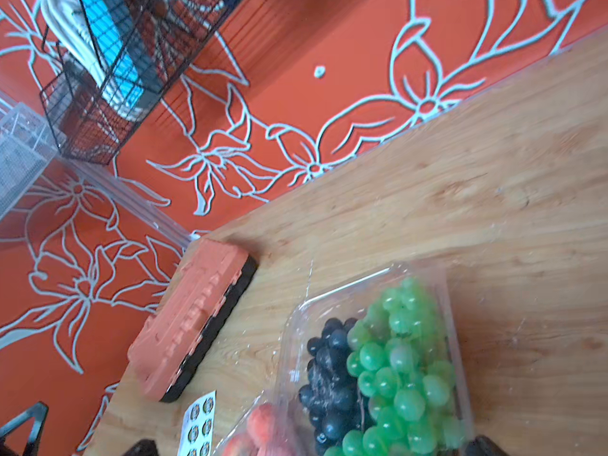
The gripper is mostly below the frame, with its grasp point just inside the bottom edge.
quick check: the grape box near (386, 390) left or right of the tool tip
a) right
b) left
a
If the hand keeps moving straight where it points, how far until the fingertips are level with the grape box near (386, 390)?
a) 97 millimetres
b) 184 millimetres
a
